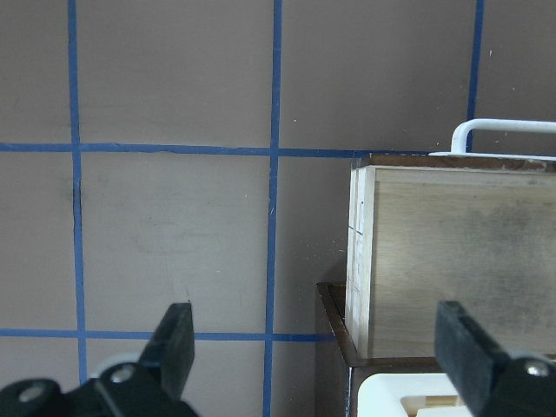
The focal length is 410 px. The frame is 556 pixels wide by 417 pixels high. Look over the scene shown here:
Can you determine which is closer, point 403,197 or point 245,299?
point 403,197

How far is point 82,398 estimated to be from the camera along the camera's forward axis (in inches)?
3.83

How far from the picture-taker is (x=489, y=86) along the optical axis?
49.5cm

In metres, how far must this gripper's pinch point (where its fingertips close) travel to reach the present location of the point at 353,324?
0.212

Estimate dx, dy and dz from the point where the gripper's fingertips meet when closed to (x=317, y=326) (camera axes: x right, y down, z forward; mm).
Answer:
(29, 107, 340)

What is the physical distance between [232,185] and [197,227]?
6.7 cm

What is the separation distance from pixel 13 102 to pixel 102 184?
14.0 cm

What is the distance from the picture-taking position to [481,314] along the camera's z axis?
15.34 inches

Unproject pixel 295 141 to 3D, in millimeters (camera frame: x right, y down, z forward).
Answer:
(14, -81, 494)

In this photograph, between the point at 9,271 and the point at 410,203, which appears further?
the point at 9,271

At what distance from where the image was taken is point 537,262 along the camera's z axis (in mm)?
389

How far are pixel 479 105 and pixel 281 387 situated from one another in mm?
436

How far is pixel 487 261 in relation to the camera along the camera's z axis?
1.269ft

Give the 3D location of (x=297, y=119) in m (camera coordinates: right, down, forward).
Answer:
(0.016, -0.107, 0.491)

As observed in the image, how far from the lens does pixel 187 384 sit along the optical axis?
20.62 inches

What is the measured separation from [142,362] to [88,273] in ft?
1.472

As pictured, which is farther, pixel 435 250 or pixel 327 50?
pixel 327 50

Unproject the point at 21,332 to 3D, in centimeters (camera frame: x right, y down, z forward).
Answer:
(-33.2, 15.7, 50.9)

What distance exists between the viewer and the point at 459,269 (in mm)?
386

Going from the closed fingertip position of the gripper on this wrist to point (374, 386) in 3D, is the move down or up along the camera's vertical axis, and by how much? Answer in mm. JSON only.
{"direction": "down", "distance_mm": 92}

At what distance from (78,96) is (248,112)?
0.201m

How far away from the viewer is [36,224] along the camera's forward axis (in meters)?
0.495

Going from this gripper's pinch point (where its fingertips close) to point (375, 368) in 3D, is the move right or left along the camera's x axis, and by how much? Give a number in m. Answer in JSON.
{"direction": "right", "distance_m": 0.057}

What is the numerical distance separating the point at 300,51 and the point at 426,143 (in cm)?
19.0

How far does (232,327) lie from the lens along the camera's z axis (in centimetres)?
51.7
